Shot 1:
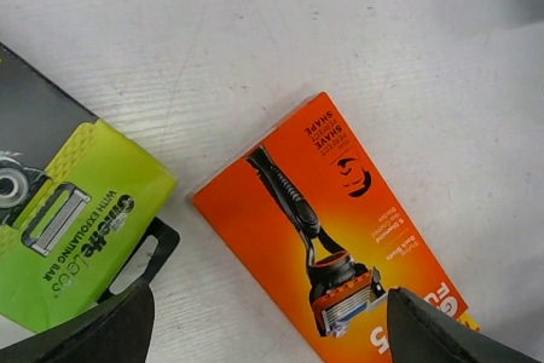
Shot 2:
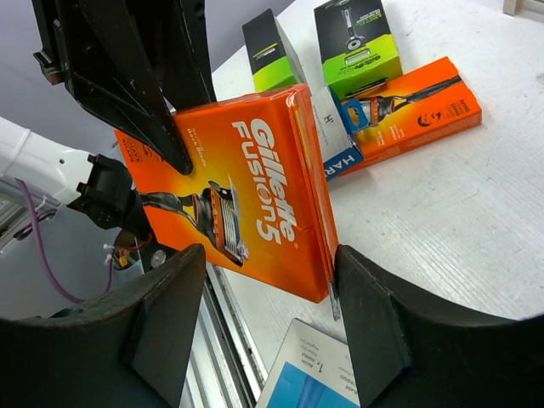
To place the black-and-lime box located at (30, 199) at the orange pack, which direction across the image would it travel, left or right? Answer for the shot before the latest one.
right

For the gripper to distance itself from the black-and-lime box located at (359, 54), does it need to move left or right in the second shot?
left

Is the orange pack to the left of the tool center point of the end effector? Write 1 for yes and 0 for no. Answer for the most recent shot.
0

